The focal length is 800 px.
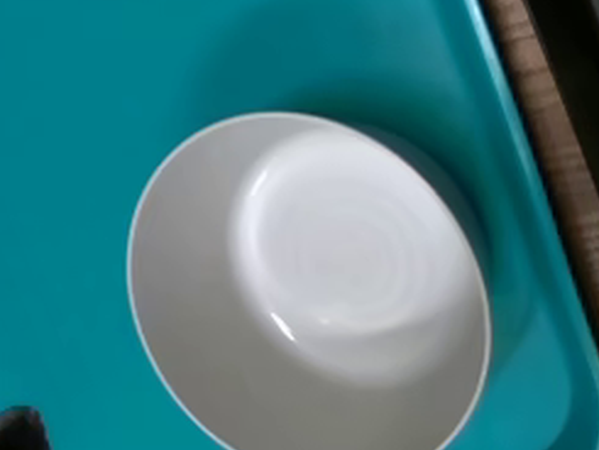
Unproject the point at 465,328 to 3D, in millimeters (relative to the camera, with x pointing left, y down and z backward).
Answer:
(-55, 34, -260)

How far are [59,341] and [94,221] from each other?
63 millimetres

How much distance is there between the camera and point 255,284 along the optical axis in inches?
11.84

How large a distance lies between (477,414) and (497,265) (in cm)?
5.8

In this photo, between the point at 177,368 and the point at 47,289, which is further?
the point at 47,289

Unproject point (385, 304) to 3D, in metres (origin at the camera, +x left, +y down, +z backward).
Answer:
(-0.031, 0.028, -0.282)

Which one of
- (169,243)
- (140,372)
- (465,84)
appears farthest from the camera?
(140,372)

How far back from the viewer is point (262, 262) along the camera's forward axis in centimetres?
29.8

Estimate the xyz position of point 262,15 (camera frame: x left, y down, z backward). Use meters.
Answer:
(0.012, -0.072, -0.273)

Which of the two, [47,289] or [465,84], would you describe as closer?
[465,84]

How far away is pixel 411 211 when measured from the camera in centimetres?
26.4

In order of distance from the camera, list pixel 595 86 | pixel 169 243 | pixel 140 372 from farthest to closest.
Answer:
pixel 140 372 > pixel 169 243 > pixel 595 86

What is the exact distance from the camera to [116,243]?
0.34 metres

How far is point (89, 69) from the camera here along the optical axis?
0.31m

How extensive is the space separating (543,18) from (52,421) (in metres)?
0.28

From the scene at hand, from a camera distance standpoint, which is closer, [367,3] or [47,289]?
[367,3]

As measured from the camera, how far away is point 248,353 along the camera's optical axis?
0.30m

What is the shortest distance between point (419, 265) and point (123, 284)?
0.13m

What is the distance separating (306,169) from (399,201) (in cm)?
3.5

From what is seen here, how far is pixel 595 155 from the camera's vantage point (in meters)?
0.22

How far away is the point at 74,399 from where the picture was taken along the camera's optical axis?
1.225 feet

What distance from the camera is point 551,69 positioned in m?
0.22

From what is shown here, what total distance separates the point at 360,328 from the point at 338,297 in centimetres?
1.4
